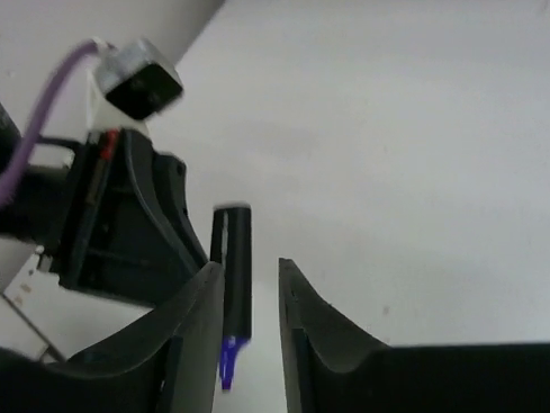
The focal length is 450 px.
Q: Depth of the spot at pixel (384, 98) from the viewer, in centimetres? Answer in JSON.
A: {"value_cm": 51.0}
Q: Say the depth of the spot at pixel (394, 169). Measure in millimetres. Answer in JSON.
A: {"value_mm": 452}
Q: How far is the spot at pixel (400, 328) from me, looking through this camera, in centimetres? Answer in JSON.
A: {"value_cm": 36.3}
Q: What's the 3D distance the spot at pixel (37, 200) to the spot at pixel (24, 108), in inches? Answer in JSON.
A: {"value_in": 18.4}
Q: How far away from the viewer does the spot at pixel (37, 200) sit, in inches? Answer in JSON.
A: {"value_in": 10.5}
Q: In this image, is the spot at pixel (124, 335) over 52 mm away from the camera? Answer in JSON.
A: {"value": true}
